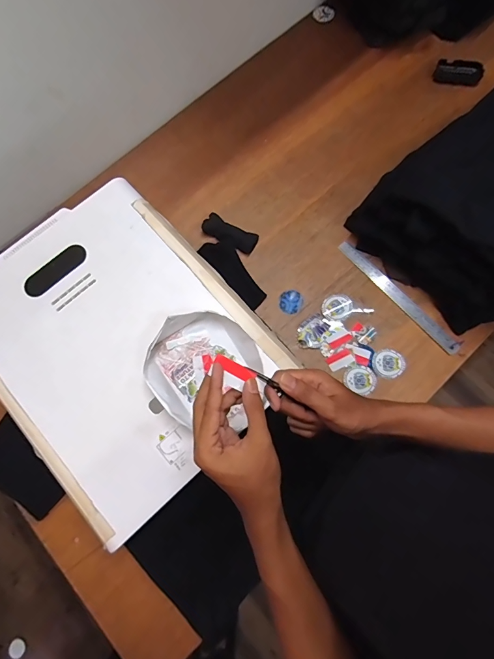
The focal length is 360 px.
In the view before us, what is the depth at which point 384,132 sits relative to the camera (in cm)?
91.5

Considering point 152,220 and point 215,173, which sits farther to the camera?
point 215,173

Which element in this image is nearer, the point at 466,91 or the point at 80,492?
the point at 80,492

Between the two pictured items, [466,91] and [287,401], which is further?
[466,91]

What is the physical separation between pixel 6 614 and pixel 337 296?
1.676m

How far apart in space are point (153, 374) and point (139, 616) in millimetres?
457

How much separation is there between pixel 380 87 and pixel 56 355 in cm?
94.9

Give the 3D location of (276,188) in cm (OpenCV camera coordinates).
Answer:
(6.8, -33.0, 85.4)

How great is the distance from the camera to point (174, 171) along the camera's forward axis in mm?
893

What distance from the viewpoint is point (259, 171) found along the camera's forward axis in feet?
2.867

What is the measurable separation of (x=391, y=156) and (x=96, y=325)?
0.817 metres

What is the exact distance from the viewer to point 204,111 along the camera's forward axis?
3.007 ft

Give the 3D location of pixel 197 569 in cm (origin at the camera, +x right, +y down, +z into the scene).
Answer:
(-8.2, 40.2, 60.8)

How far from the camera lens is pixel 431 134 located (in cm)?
92.8

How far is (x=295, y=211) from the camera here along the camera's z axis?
2.773 feet

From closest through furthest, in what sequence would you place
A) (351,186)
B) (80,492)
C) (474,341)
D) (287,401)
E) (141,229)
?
(287,401) < (80,492) < (141,229) < (474,341) < (351,186)

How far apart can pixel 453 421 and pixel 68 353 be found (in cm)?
56.8

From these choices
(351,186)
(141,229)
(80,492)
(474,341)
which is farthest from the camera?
(351,186)

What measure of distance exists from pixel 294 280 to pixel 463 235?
331 millimetres

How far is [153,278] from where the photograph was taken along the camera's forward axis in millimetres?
634

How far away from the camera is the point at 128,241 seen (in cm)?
64.8

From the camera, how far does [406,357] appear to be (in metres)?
0.751

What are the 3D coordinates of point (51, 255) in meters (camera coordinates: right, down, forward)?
(-0.347, -0.132, 0.646)
